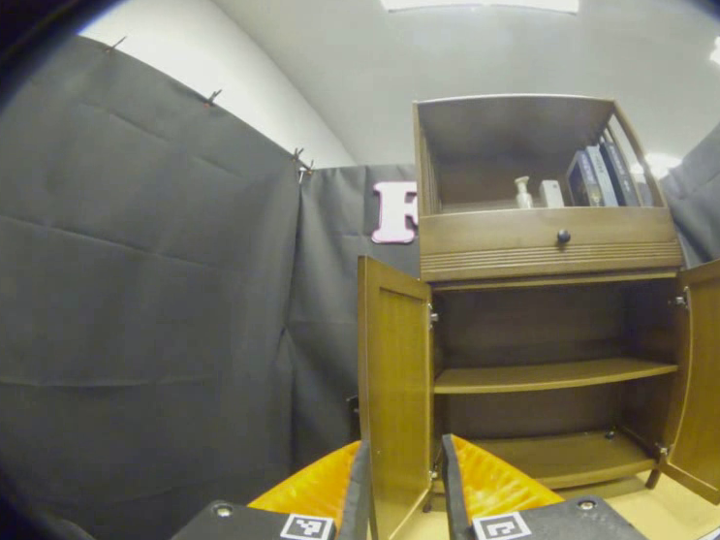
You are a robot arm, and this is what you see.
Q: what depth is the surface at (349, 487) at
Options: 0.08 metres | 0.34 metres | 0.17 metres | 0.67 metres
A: 0.08 metres
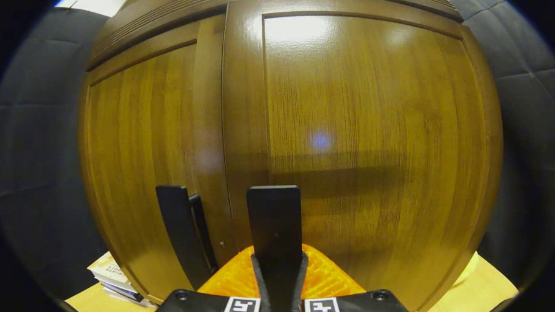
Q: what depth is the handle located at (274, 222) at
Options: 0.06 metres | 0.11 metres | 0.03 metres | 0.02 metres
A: 0.11 metres
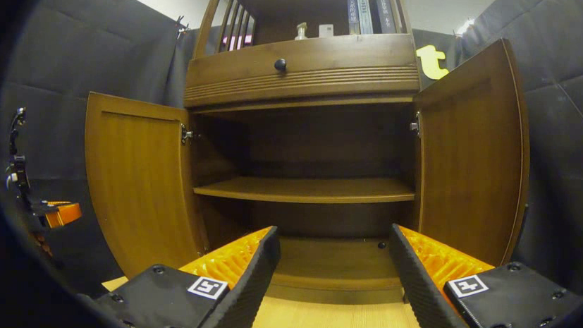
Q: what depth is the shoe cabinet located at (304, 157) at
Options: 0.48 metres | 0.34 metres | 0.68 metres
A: 0.34 metres
